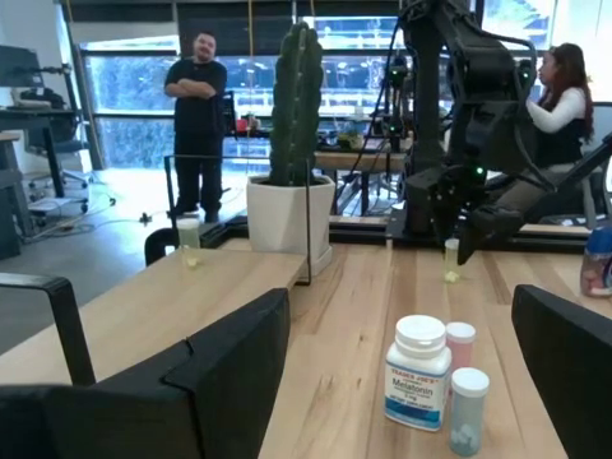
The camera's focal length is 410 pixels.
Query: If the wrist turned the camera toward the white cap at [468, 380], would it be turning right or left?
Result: Right.
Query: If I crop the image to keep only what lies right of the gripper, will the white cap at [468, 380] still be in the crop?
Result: Yes.
